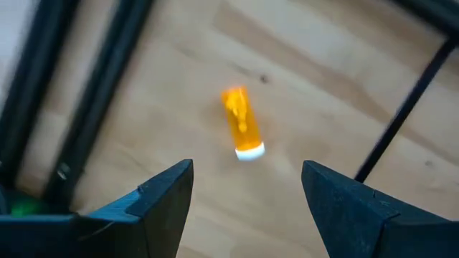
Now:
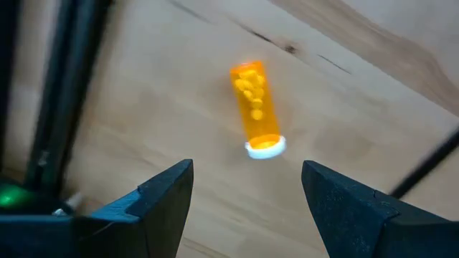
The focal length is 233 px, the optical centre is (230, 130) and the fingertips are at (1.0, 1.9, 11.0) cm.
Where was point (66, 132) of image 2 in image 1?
[87, 148]
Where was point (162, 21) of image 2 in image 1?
[170, 61]
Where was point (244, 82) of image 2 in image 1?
[232, 103]
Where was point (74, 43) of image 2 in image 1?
[104, 78]
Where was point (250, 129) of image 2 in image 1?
[238, 139]
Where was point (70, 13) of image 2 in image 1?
[107, 55]
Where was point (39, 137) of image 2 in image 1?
[63, 154]
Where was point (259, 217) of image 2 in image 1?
[249, 220]
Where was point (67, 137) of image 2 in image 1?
[85, 153]
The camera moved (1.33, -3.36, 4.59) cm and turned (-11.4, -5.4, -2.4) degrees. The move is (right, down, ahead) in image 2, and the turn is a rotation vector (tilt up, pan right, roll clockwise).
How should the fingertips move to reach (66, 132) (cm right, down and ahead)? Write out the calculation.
Same point in image 1: (87, 148)
Lens distortion: small
Without the rotation = (87, 148) rotated by (11.4, 5.4, 2.4) degrees = (115, 96)
Disparity in x = 115 − 66 = 49 px
Pixels from centre = 115 − 230 = -115 px
Depth = (focal length × move right − pixels from centre × move ahead) / disparity = (233 × 1.33 − (-115) × 4.59) / 49 = (309.89 − (-527.85)) / 49 = 837.74 / 49 = 17.1 cm
Right of the camera ≈ -12.2 cm
Down from the camera ≈ 0.1 cm
From the fingertips = (right, down, depth) − fingertips = (-12.2, 0.1, 17.1) − (1.0, 1.9, 11.0) = (-13.2, -1.8, 6.1) cm
Between the fingers? no
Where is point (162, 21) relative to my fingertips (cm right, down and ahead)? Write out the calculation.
Same point in image 1: (170, 61)
Lens distortion: small
Without the rotation = (170, 61) rotated by (11.4, 5.4, 2.4) degrees = (193, 6)
Disparity in x = 193 − 162 = 31 px
Pixels from centre = 193 − 230 = -37 px
Depth = (focal length × move right − pixels from centre × move ahead) / disparity = (233 × 1.33 − (-37) × 4.59) / 31 = (309.89 − (-169.83)) / 31 = 479.72 / 31 = 15.5 cm
Right of the camera ≈ -4.6 cm
Down from the camera ≈ -7.4 cm
From the fingertips = (right, down, depth) − fingertips = (-4.6, -7.4, 15.5) − (1.0, 1.9, 11.0) = (-5.6, -9.3, 4.5) cm
Between the fingers? no
